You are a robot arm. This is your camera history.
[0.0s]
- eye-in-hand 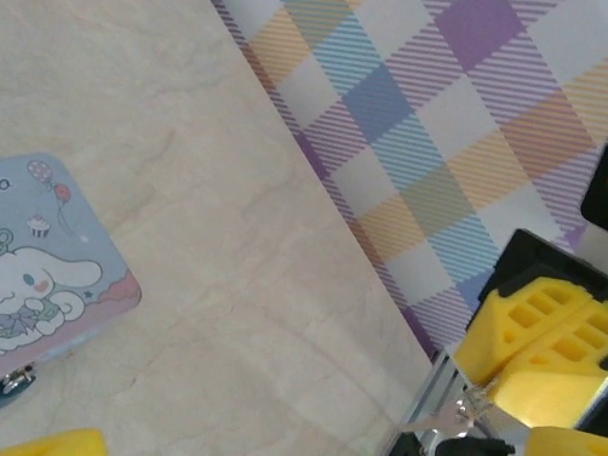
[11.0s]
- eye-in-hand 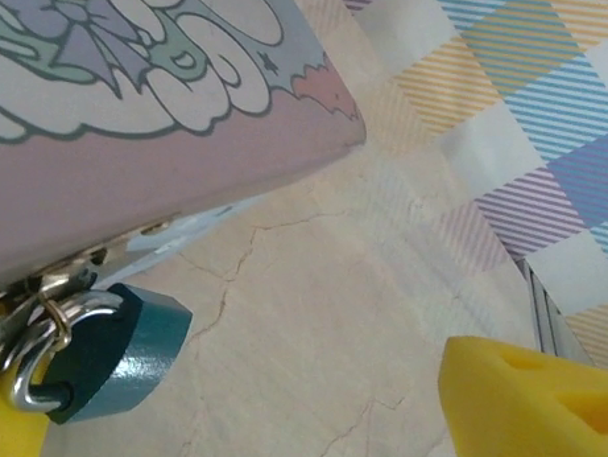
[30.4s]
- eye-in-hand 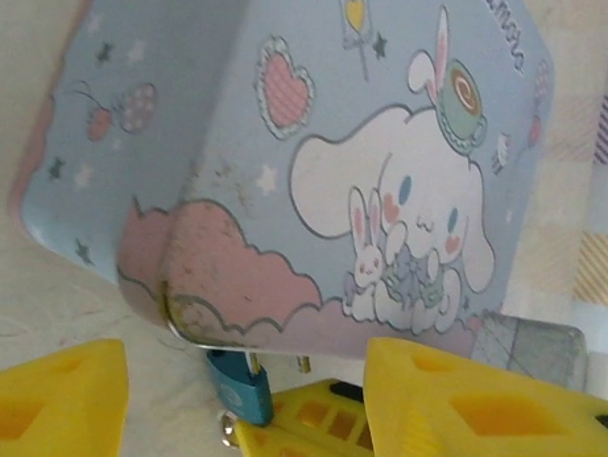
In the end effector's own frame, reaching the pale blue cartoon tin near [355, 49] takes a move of 2.5 centimetres to the right, 4.6 centimetres up and 4.7 centimetres forward.
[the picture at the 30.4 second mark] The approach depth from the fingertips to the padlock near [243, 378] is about 6.2 centimetres.
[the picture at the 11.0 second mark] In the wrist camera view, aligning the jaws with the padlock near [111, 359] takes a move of 2.2 centimetres to the left and 0.7 centimetres up.
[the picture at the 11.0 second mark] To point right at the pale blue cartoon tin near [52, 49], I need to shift 2.6 centimetres to the left and 5.7 centimetres up.
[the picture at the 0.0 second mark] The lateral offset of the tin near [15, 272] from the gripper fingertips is 18.1 centimetres to the left.
